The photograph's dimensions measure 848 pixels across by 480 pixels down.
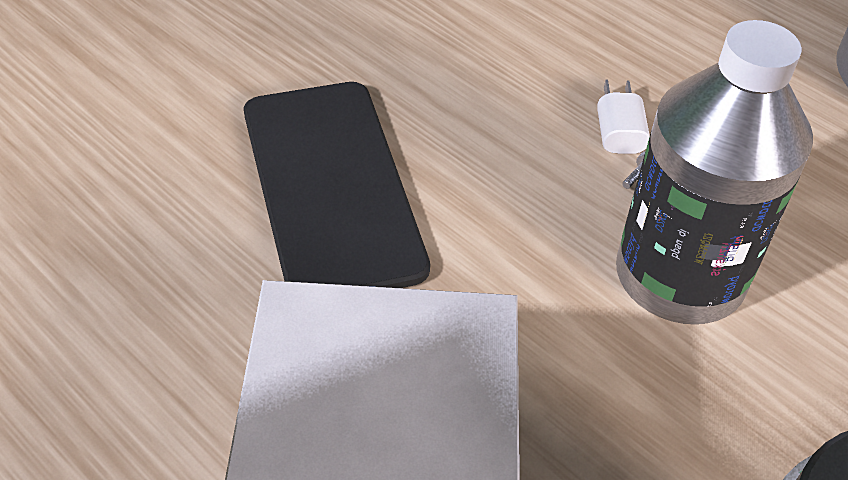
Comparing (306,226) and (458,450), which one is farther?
(306,226)

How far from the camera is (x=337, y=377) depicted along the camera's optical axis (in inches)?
15.05

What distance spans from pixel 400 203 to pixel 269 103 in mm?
107

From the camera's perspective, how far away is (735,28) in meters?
0.424

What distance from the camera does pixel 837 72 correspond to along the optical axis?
0.637 metres

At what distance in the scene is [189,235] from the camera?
0.536 metres

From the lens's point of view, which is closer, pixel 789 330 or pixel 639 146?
pixel 789 330

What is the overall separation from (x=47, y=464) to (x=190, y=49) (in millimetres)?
282

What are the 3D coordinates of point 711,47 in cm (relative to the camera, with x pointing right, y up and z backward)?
(18.1, 12.1, -64.9)

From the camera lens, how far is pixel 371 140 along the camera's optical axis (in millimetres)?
574

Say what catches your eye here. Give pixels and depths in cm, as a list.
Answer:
- bottle (716, 179): 43.4 cm

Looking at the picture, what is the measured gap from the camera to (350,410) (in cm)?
37.4

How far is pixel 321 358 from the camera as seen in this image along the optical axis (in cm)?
38.8

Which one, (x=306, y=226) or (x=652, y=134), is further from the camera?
(x=306, y=226)

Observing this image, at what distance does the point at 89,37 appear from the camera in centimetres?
63.6

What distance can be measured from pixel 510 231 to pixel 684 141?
131mm

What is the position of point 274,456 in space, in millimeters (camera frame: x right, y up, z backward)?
(-52, -76, -361)

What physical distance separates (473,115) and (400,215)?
9.6 cm
